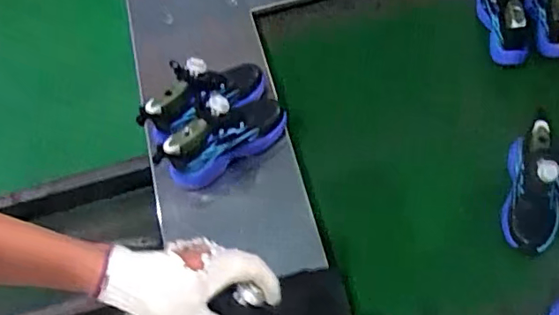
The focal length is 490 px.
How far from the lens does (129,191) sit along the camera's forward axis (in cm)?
145.3

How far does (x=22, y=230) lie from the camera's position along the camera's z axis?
45.9 cm

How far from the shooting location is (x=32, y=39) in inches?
99.06

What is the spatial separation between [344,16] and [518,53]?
369mm

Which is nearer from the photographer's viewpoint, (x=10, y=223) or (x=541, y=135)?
(x=10, y=223)

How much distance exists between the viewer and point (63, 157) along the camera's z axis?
2.691 meters

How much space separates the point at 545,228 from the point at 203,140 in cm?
54.5

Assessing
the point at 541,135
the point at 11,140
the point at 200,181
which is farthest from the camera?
the point at 11,140

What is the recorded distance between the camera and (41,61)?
253.3 cm

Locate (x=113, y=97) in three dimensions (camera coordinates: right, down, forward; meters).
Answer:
(-0.768, -0.272, 2.576)

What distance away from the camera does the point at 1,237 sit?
45.1 cm

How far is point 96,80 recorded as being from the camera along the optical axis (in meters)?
2.537

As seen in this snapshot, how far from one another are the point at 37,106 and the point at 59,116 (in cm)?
9.5

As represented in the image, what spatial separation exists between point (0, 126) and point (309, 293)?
2.310 m

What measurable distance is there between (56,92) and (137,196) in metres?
1.340

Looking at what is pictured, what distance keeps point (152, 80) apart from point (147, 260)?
0.823 meters

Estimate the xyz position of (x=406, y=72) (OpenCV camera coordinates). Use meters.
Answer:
(0.262, -0.172, 1.004)

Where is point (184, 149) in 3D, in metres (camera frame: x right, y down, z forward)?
(-0.140, -0.009, 0.799)

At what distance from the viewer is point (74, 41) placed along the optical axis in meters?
2.516

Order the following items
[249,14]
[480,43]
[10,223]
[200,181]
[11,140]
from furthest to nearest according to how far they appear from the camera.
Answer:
[11,140] > [249,14] > [480,43] > [200,181] > [10,223]

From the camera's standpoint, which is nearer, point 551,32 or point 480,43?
point 551,32

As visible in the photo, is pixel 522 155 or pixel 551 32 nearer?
pixel 522 155

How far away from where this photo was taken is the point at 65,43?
2517mm
